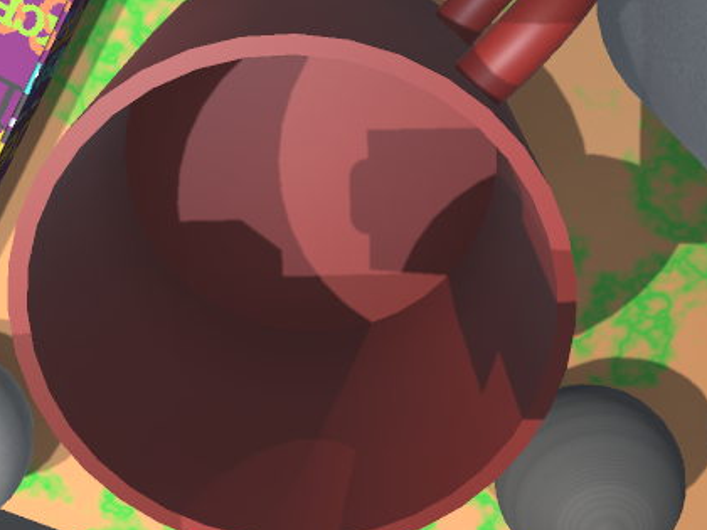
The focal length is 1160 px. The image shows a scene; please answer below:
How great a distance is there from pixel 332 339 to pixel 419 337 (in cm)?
2.5

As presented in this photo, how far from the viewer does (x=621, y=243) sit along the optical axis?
26.7 centimetres

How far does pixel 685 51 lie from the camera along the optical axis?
0.587 feet

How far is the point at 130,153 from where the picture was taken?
255 mm

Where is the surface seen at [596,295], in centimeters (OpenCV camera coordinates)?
(5.7, 0.7, 27.2)

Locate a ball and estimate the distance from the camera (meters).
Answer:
[595,483], 0.244 meters

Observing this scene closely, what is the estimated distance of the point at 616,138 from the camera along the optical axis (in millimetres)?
258

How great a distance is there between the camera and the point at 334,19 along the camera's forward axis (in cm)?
17.8

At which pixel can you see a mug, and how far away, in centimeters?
[313,246], 26.3 centimeters

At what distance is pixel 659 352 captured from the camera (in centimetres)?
27.7

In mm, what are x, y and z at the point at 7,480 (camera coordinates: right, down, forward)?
(-76, 47, 255)

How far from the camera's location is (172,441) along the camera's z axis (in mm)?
211

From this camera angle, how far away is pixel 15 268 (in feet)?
0.58
